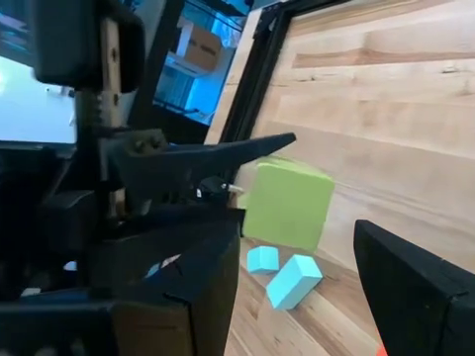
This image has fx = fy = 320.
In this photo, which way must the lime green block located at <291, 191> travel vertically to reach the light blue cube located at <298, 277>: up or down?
down
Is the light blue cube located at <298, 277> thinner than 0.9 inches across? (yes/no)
no
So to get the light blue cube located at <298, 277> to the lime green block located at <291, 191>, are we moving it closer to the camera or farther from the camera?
closer
